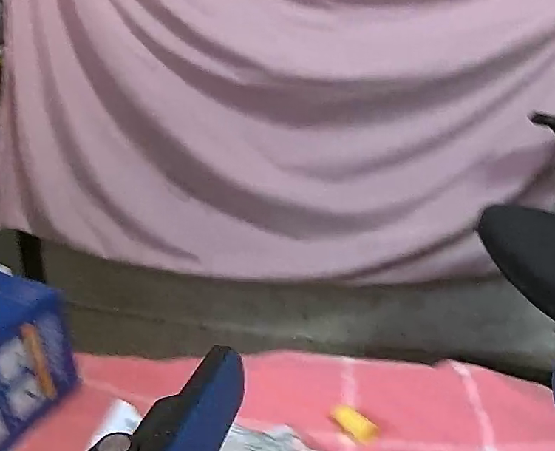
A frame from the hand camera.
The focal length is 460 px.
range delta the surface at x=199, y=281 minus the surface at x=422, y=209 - 7.9 inches
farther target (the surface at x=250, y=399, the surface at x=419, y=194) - The surface at x=419, y=194
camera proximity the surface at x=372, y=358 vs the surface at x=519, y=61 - The surface at x=519, y=61
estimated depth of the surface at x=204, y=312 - 47.7 inches
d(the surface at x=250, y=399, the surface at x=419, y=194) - 30.4 inches
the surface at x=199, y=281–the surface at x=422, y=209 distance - 23.6 inches
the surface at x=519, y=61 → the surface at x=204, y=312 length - 39.9 inches
